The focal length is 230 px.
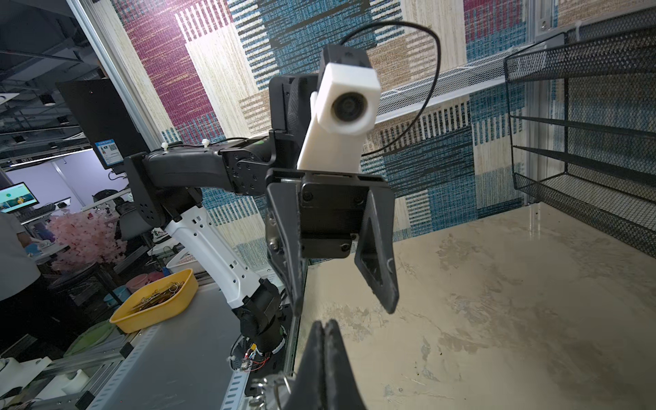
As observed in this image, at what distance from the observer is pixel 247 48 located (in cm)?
58.6

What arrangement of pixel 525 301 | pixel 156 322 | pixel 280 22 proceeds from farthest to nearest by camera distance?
pixel 156 322
pixel 280 22
pixel 525 301

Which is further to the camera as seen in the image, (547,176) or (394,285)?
(547,176)

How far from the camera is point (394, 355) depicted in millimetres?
424

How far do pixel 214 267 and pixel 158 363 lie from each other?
37.3cm

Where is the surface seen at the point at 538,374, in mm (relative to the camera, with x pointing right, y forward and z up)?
(303, 339, -229)

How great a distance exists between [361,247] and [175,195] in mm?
365

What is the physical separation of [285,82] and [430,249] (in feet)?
1.852

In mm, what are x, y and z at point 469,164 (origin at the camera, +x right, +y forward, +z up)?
(416, 687, 113)

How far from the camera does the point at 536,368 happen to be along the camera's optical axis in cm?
34.5

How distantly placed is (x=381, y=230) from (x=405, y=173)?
58.8 centimetres

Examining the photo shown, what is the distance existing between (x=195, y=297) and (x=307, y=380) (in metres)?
0.886

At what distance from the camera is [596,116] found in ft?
1.621

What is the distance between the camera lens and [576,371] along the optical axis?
32.8 centimetres

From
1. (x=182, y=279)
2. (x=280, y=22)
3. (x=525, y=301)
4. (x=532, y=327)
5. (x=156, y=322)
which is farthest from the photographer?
(x=182, y=279)

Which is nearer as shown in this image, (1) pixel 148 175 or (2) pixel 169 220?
(1) pixel 148 175

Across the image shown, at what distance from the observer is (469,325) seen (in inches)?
16.81

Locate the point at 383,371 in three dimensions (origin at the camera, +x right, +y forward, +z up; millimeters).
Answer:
(96, 407, -271)

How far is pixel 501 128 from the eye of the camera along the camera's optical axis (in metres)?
0.648

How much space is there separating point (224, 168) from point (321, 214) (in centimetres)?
16.9

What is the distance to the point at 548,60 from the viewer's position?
1.437 feet

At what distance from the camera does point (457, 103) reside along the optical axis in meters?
0.626

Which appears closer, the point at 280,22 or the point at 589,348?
the point at 589,348
